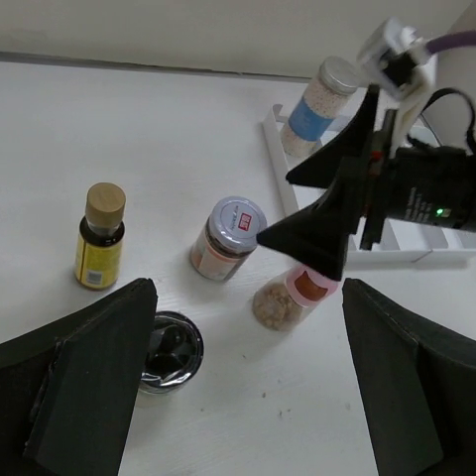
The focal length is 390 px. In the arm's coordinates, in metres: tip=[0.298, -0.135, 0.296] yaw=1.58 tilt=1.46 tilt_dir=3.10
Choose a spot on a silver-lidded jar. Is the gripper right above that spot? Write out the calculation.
Silver-lidded jar: at (332, 86)
Where the gripper would land: (162, 386)
Offset right in the image ≈ 0.160 m
Offset up in the image ≈ 0.376 m
Image right, in the arm's axes = (cos(yaw), sin(yaw)) = (cos(1.58), sin(1.58)) = (-0.009, 1.000)
Image up, in the arm's axes = (-sin(yaw), cos(yaw)) = (-1.000, -0.009)
Move = offset right · image right + offset up · image up = 0.160 · (-0.009, 1.000) + 0.376 · (-1.000, -0.009) = (-0.377, 0.157) m
New position = tip + move = (0.298, -0.135) + (-0.377, 0.157) = (-0.079, 0.022) m
Distance to move = √((-0.377)² + 0.157²) = 0.408 m
Lined up (within 0.02 m)? 0.408 ≥ 0.02, so no
